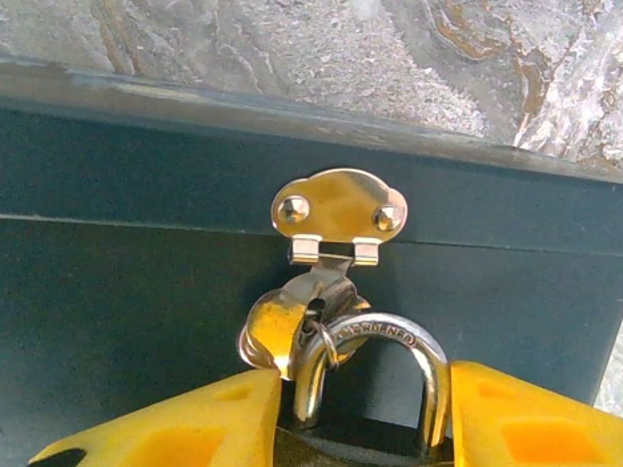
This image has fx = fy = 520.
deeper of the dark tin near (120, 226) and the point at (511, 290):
the point at (511, 290)
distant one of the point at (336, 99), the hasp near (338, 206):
the point at (336, 99)
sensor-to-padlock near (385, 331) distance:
8.2 centimeters
